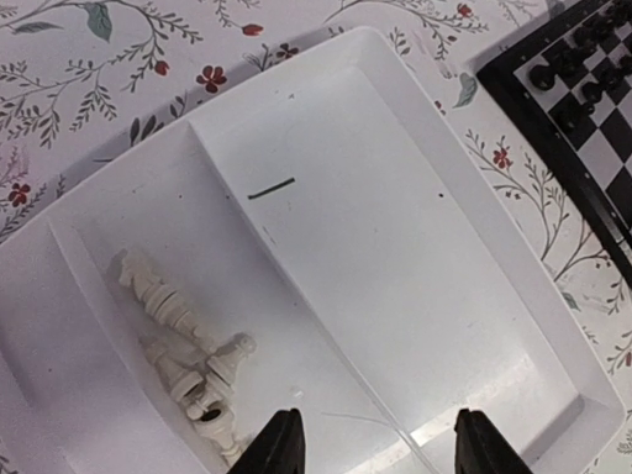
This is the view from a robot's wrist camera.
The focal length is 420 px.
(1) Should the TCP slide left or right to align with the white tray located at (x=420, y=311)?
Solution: right
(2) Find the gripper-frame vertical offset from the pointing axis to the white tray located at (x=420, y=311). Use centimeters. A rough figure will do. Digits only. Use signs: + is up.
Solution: -5
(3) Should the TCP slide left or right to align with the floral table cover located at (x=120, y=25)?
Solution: left
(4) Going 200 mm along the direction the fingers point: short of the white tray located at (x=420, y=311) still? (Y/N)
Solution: N
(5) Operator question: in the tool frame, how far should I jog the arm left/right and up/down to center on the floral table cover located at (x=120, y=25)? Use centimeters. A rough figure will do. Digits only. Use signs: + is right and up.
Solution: (-16, 10)
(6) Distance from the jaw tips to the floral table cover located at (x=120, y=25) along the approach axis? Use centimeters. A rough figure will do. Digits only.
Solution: 17
